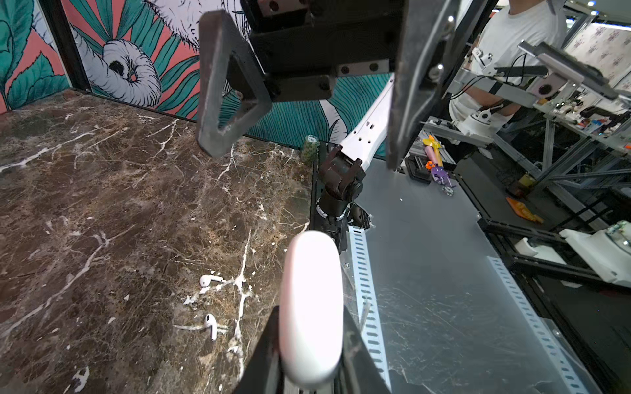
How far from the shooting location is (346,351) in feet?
0.23

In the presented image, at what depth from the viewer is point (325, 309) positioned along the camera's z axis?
0.07 m

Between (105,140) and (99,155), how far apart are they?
0.05 m

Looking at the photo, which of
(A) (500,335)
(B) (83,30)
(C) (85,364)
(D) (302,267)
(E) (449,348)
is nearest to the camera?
(D) (302,267)

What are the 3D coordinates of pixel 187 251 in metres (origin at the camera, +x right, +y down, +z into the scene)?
(-0.210, 0.097, 0.381)

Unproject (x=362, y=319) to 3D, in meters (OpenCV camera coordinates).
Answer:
(0.088, 0.202, 0.372)

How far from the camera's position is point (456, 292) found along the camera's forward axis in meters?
0.46

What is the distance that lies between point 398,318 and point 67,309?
1.593 ft

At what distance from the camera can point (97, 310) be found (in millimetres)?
293

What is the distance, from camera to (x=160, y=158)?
1.702 ft

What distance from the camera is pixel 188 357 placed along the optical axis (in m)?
0.28

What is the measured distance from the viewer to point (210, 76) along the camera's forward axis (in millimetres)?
123

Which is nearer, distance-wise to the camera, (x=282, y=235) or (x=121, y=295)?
(x=121, y=295)

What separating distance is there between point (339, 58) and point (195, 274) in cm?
36.1

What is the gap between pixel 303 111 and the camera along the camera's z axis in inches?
27.74

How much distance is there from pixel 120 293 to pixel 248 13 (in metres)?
0.37

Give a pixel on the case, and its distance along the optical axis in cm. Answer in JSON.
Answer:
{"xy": [310, 307], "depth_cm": 6.9}

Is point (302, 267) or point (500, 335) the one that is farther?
point (500, 335)
